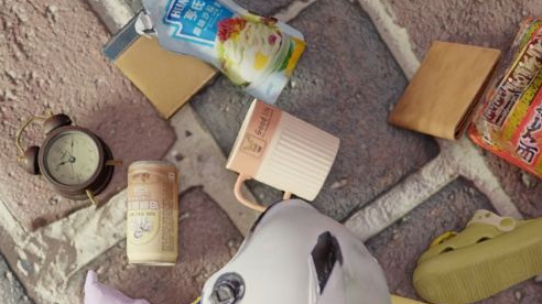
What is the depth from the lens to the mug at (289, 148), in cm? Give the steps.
Edges: (299, 118), (257, 211)
Physical span parallel to the image plane ~ 11.5 cm
Span in the image = sqrt((299 - 257)**2 + (211 - 118)**2) = 102 px
Focal length ~ 1010 px
Distance from the camera = focal length * physical span / span in the image = 1010 * 11.5 / 102 = 113.9 cm
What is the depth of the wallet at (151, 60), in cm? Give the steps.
Edges: (126, 23), (194, 95)
Physical span parallel to the image plane ~ 11.6 cm
Span in the image = sqrt((194 - 126)**2 + (95 - 23)**2) = 99 px
Distance from the camera = focal length * physical span / span in the image = 1010 * 11.6 / 99 = 118.3 cm
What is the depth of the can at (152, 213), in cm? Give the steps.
Edges: (152, 160), (152, 266)
Physical span parallel to the image plane ~ 12.0 cm
Span in the image = 266 - 160 = 106 px
Distance from the camera = focal length * physical span / span in the image = 1010 * 12.0 / 106 = 114.3 cm
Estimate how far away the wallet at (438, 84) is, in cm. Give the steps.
Edges: (466, 44), (420, 133)
Physical span parallel to the image plane ~ 11.4 cm
Span in the image = sqrt((466 - 420)**2 + (133 - 44)**2) = 100 px
Distance from the camera = focal length * physical span / span in the image = 1010 * 11.4 / 100 = 115.1 cm
